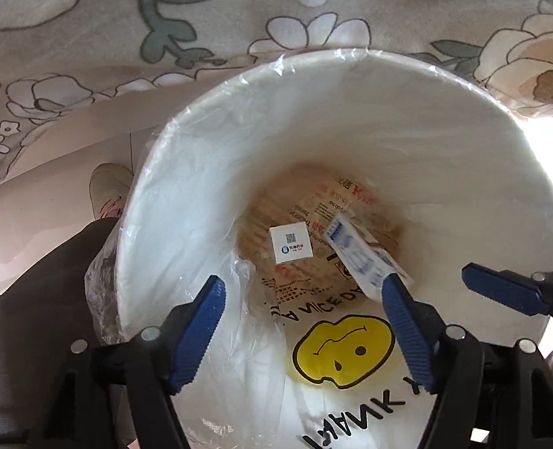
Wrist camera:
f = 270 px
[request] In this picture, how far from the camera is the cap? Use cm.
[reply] No cap in view
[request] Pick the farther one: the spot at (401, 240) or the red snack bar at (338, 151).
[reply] Not found
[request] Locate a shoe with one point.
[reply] (110, 188)
